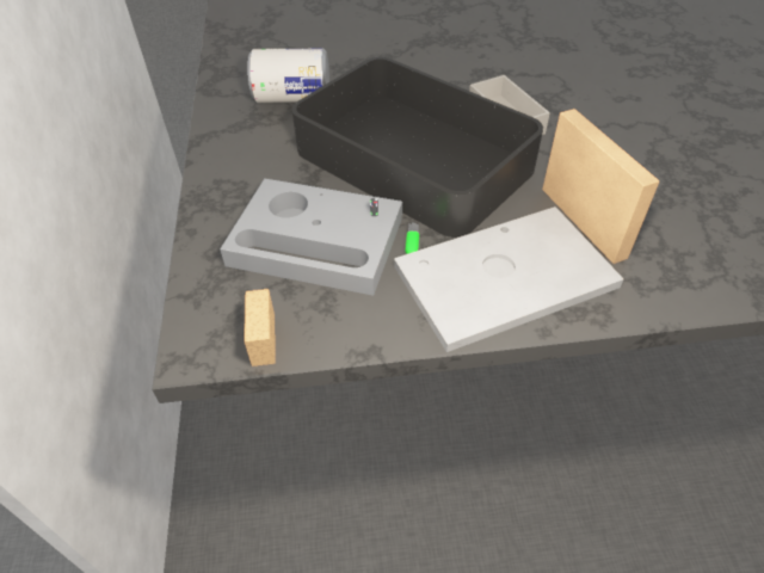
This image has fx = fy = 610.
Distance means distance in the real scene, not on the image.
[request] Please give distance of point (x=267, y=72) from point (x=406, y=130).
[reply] 8.4 inches
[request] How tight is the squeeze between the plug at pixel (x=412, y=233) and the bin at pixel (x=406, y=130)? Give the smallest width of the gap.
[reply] 0.5 inches
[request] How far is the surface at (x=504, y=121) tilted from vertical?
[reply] 0°
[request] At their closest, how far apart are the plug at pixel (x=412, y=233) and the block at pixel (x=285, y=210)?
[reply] 0.5 inches
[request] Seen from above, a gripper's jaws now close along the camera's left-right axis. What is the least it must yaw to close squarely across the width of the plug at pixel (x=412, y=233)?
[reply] 6°
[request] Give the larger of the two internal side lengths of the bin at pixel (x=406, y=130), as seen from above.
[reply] 10.7 inches
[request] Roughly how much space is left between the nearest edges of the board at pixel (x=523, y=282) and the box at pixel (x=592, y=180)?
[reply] 0.6 inches
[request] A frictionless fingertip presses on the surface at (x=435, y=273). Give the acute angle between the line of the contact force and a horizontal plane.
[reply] 90°
